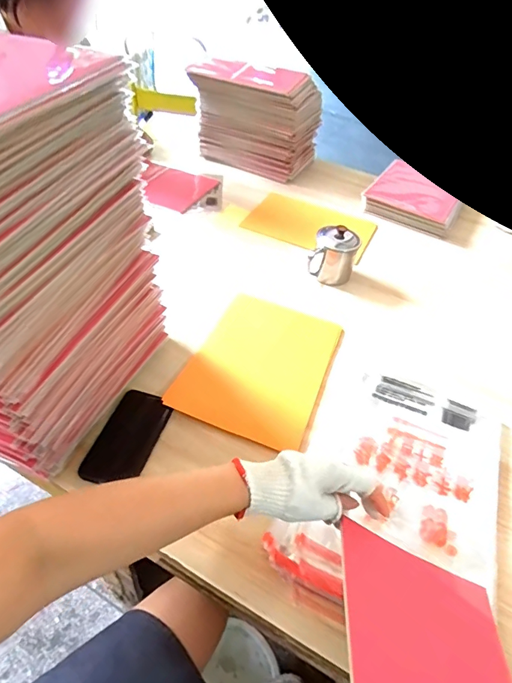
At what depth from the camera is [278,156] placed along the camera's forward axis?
1.204 metres

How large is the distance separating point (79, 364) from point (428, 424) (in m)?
0.508

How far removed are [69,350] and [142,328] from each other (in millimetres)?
180

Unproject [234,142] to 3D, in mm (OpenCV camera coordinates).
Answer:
(-61, -554, 1224)

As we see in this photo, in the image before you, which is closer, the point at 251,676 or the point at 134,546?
the point at 134,546

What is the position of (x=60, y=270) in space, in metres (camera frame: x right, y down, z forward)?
(-0.192, -0.070, 0.432)

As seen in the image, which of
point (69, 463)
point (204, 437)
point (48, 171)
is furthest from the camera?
point (204, 437)

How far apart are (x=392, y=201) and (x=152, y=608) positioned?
1.031 m

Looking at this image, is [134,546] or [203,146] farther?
[203,146]

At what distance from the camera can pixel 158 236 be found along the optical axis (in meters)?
0.982

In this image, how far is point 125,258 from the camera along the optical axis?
56.3 cm

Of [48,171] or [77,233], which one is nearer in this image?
[48,171]

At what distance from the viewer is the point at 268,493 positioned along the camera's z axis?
42.7 centimetres

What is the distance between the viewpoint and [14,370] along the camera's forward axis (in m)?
0.406

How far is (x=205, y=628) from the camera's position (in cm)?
56.7

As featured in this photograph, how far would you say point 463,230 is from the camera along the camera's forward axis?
3.730 feet

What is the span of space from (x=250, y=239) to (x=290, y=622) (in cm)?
79.9

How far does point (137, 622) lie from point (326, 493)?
0.305 metres

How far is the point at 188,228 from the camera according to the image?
1.028 metres

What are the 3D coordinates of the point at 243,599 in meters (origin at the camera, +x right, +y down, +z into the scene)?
(-0.014, 0.288, 0.490)

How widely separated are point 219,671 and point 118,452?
55.9 centimetres

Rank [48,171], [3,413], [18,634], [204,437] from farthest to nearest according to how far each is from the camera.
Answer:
[18,634] → [204,437] → [3,413] → [48,171]

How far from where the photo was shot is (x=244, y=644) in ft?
3.090
